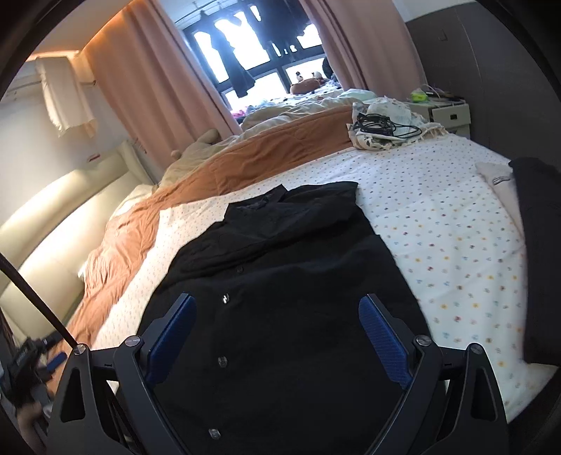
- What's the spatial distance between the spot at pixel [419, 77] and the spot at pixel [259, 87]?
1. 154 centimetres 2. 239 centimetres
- 1
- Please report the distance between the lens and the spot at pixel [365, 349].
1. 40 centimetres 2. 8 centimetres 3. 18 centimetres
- 3
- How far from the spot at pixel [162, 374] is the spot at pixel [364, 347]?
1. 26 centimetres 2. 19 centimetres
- 2
